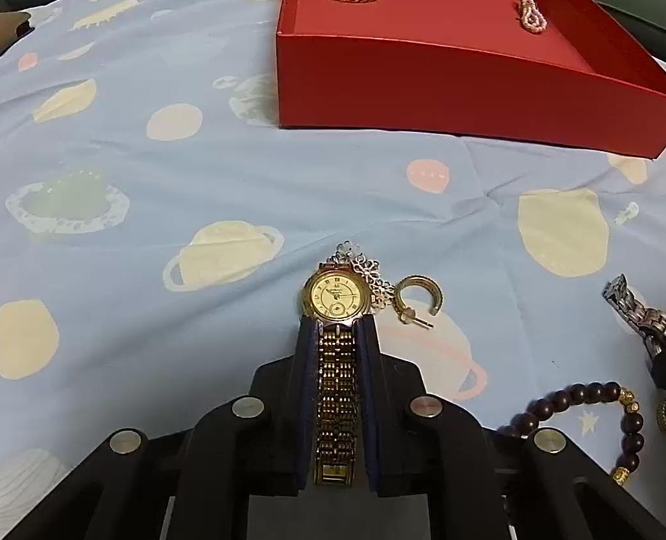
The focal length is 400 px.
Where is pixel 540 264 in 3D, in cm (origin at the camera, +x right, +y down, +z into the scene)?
(8.6, -0.1, 15.0)

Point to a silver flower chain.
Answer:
[362,267]

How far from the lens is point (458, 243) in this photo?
153mm

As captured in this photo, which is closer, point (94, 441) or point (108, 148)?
point (94, 441)

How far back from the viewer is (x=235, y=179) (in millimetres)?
164

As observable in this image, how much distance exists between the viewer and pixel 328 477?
0.109 m

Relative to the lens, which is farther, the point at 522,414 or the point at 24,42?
the point at 24,42

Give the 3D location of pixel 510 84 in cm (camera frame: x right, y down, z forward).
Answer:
(8.1, -8.2, 15.4)

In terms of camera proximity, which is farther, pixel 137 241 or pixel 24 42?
pixel 24 42

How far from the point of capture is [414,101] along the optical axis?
0.543 feet

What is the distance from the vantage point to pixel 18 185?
0.156 metres

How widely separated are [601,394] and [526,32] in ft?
0.947

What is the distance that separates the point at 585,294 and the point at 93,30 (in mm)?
368

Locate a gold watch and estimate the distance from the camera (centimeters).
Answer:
[337,299], 13.4 centimeters

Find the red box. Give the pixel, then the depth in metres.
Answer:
(469,102), 0.165 metres

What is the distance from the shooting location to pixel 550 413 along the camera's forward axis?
11.7 centimetres

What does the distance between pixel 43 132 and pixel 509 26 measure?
1.139 feet

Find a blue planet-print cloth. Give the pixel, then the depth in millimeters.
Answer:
(145, 160), 168 millimeters

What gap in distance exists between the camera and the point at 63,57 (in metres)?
0.213

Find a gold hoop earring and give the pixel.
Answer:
[418,296]

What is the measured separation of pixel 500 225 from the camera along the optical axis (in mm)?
157

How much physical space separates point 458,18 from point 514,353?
264mm
